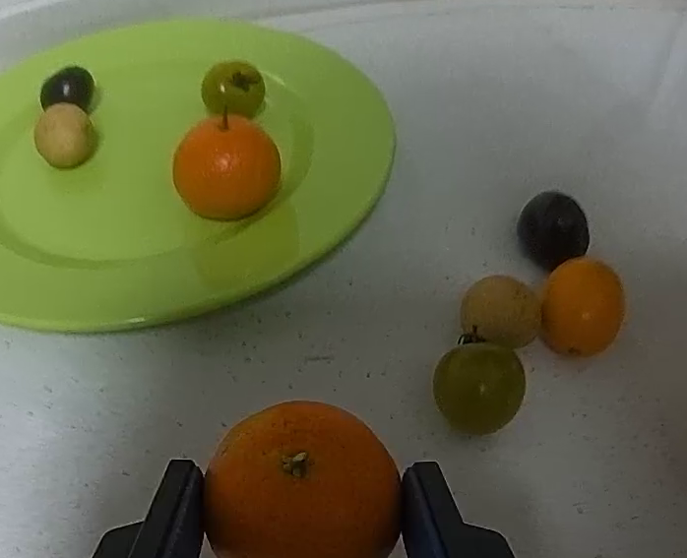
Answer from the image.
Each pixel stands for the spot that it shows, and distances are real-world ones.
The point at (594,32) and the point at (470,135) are 0.212 m apart.
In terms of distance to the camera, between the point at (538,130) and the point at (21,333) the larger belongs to the point at (538,130).
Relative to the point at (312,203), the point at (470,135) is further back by 0.065 m.
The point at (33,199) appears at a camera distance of 0.230 m.
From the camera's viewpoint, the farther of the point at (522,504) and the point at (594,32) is the point at (594,32).
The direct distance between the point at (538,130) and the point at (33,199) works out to 0.245 m.
